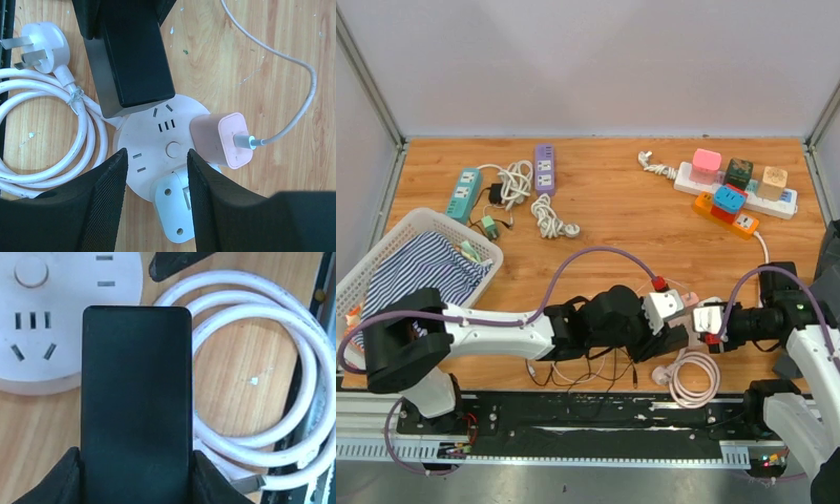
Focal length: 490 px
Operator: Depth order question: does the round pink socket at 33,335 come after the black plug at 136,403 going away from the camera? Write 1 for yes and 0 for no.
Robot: 1
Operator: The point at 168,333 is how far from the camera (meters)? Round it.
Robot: 0.13
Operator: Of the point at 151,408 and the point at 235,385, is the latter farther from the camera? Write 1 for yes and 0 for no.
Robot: 1
